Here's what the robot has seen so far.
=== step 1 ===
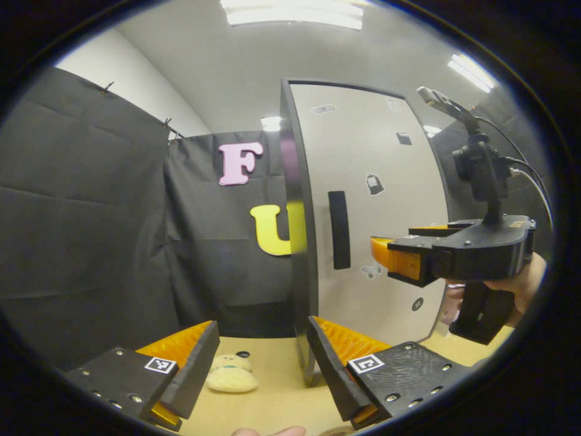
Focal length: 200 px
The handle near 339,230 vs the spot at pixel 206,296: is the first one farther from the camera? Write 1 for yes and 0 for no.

0

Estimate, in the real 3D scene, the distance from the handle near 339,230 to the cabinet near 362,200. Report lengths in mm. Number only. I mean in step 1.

76

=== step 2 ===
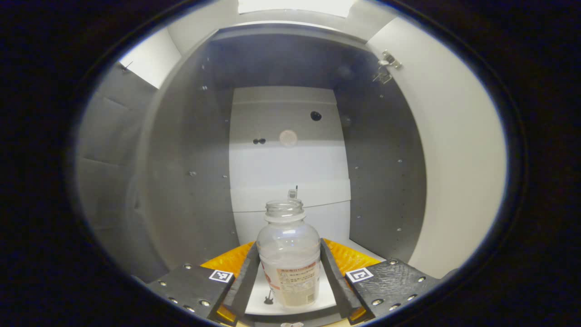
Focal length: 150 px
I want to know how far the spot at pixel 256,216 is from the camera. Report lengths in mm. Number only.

347

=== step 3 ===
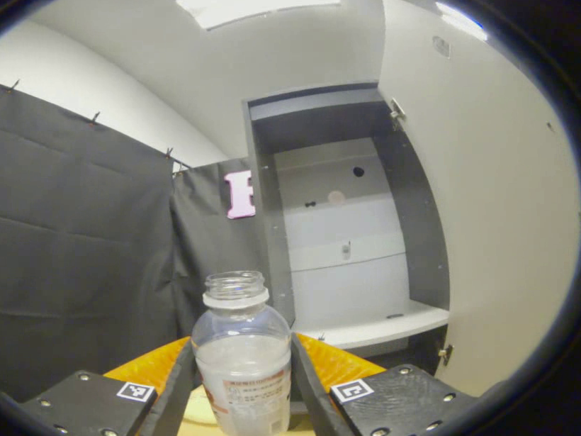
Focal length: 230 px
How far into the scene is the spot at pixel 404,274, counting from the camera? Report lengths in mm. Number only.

576

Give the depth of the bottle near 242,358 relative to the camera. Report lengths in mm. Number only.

96

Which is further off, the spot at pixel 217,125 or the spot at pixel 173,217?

spot at pixel 217,125

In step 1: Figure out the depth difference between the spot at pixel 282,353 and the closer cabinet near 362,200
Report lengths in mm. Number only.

204

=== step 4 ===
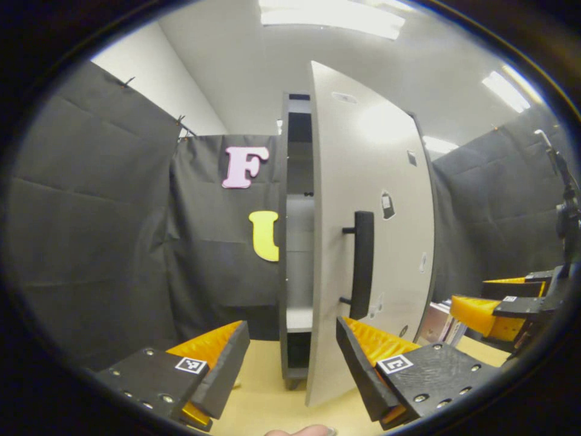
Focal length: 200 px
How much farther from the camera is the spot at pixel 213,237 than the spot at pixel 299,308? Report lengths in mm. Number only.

438

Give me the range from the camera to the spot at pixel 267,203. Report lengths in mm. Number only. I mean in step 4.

1026

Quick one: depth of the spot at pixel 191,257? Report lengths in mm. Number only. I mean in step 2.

117

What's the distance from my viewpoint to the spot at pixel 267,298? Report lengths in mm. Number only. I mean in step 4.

883

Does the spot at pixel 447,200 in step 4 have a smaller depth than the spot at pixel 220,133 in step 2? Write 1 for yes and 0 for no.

0

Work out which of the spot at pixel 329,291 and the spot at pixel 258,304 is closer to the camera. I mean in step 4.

spot at pixel 329,291

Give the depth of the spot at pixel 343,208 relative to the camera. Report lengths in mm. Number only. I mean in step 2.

376

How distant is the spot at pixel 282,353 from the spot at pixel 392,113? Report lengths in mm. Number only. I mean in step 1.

901

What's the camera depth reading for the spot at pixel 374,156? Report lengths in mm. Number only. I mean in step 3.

661

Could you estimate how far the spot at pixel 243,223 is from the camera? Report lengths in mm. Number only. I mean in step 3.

1091

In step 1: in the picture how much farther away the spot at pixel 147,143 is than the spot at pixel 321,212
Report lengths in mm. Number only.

424

